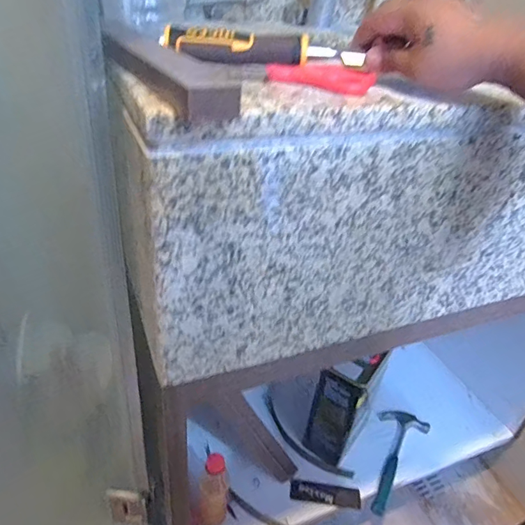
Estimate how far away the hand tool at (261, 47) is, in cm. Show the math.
Opposite edges: (159, 40), (365, 56)
Actual size parallel to the image plane: about 18.8 cm
Size in pixels = sqrt((365 - 159)^2 + (56 - 40)^2) = 207 px
Focal length: about 440 px
Depth = focal length * actual size / size in pixels = 440 * 18.8 / 207 = 40.0 cm
